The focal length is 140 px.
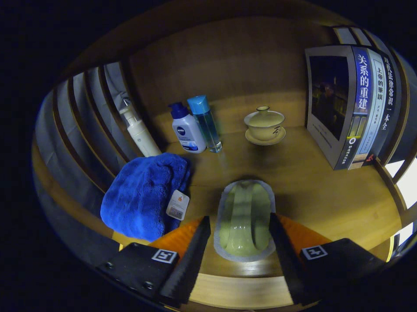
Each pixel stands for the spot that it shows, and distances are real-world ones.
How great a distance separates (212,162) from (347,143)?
10.08 inches

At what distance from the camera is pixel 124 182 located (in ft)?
0.757

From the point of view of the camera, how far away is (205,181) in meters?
0.262

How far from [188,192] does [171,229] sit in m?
0.088

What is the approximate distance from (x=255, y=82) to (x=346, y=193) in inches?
12.06

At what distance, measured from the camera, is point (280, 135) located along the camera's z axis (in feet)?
0.894

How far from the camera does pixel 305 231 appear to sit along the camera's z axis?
8.0 centimetres

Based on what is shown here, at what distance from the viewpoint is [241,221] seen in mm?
122

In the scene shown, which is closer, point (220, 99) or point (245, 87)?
point (245, 87)

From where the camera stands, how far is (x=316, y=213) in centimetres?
13.7

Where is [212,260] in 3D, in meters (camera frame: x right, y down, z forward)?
(-0.006, 0.154, 0.137)

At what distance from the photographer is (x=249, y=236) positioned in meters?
0.110

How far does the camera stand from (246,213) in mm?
127

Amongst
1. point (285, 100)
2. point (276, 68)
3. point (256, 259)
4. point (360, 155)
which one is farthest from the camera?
point (285, 100)

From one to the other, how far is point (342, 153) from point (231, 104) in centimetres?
26.6

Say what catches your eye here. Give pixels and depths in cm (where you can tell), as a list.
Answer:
- saucer (265, 142): 27.5 cm
- clear blue bottle (207, 124)

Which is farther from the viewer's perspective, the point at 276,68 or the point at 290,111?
the point at 290,111

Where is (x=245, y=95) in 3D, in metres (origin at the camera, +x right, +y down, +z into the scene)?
(0.077, -0.160, 0.294)
